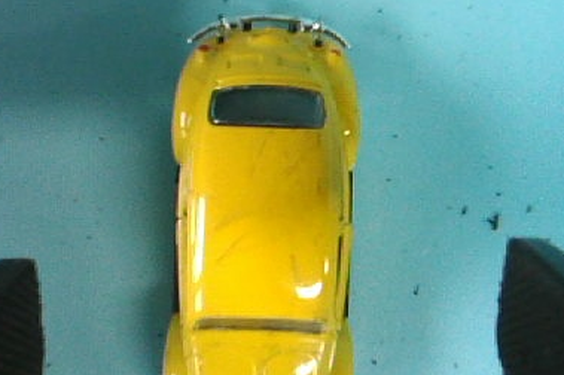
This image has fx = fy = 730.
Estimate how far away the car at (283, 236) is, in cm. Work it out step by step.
Actual span ≈ 3.9 cm
Edges: (176, 234), (352, 238)
Span in pixels = √((352 - 176)² + (238 - 234)²) = 176 px
Distance from the camera = focal length × actual span / span in pixels = 730 × 3.9 / 176 = 16.2 cm
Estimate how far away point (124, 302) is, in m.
0.197
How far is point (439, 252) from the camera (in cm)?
20.0
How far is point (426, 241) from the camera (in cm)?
19.9
